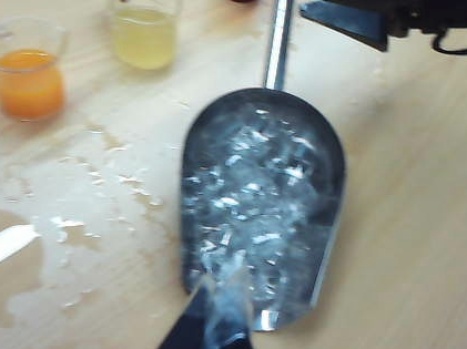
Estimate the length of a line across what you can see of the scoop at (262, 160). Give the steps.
Physical span ~ 12.0 cm
Edges: (183, 155), (344, 166)
Span in the image = sqrt((344 - 183)**2 + (166 - 155)**2) = 161 px
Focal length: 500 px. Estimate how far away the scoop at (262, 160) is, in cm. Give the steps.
Depth = focal length * physical span / span in the image = 500 * 12.0 / 161 = 37.3 cm
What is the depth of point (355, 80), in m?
0.514
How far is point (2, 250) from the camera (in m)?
0.329
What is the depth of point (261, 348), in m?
0.325
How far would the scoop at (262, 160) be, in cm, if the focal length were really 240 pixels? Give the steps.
Depth = focal length * physical span / span in the image = 240 * 12.0 / 161 = 17.9 cm
